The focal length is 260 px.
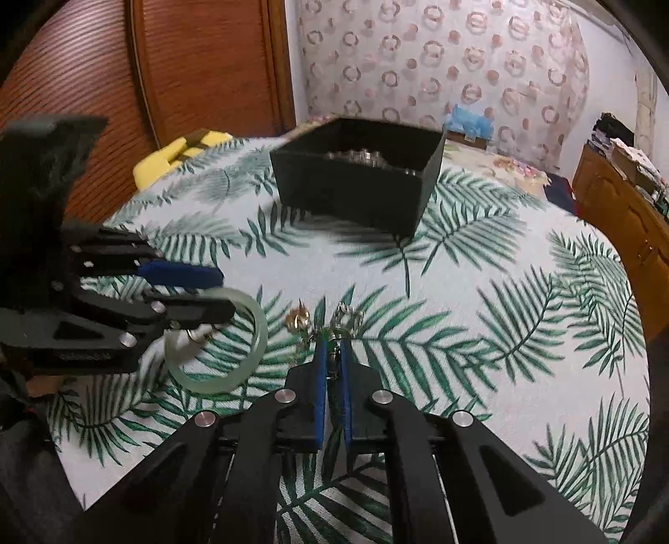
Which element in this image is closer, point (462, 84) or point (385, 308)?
point (385, 308)

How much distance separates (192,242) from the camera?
212 mm

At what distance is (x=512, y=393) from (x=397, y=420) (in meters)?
0.10

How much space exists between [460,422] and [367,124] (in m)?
0.29

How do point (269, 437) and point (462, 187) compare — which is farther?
point (462, 187)

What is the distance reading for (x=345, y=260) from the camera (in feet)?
0.60

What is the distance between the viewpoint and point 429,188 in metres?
0.20

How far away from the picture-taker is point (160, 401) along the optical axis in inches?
4.64

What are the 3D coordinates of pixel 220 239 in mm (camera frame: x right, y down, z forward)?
(-99, -38, 210)

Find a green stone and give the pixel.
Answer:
[333, 362]

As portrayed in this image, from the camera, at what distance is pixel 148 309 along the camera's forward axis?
0.10 meters

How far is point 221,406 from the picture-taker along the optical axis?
11.9cm

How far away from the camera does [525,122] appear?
1.21 m

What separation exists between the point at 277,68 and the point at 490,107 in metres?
1.50

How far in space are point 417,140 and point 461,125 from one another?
179.2cm

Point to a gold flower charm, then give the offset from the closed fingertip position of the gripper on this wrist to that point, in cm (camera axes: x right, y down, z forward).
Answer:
(298,319), offset (-2.2, -1.4, 2.4)

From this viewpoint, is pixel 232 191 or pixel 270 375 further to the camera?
pixel 232 191

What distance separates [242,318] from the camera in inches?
6.12

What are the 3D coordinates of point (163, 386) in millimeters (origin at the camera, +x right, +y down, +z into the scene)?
(-105, 64, 124)
